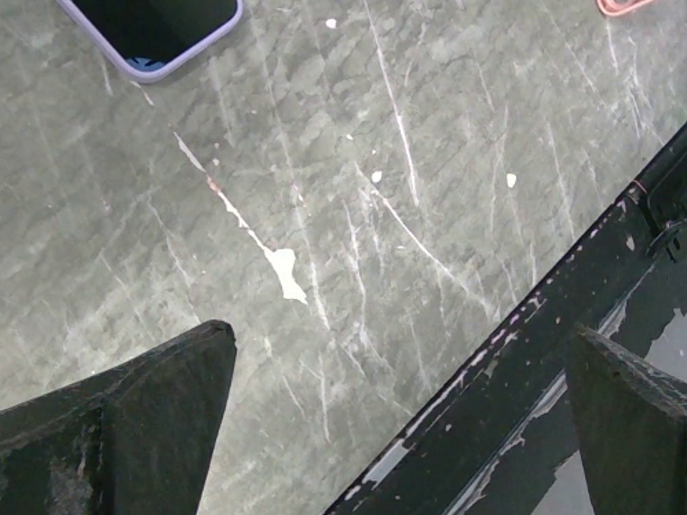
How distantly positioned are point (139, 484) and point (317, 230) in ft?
0.834

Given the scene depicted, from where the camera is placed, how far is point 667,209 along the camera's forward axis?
0.468 m

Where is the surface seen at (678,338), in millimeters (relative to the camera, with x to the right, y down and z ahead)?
(287, 69, 476)

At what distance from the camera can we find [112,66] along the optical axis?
31.3 centimetres

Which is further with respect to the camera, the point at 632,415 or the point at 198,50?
the point at 198,50

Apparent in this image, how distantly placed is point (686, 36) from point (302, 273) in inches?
16.64

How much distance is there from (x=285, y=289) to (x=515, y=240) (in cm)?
17.2

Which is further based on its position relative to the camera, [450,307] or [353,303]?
[450,307]

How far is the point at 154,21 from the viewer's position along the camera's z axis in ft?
1.019

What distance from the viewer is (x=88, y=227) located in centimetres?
30.6

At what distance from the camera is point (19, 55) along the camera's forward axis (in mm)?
297

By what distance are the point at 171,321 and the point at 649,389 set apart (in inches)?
10.45

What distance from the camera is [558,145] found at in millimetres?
432

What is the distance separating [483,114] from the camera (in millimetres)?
405

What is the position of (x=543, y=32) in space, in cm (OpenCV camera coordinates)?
(15.0, -16.9, 43.0)

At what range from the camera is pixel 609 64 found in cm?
45.9

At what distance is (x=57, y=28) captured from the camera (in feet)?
0.997

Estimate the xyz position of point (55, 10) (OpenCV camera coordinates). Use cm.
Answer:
(-13.6, -11.9, 30.5)

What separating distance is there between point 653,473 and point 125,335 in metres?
0.272

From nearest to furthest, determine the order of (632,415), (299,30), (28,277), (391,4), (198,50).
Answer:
(632,415) → (28,277) → (198,50) → (299,30) → (391,4)

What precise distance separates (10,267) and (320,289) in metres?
0.152

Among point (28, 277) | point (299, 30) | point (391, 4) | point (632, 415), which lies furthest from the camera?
point (391, 4)

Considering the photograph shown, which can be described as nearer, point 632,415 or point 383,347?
point 632,415
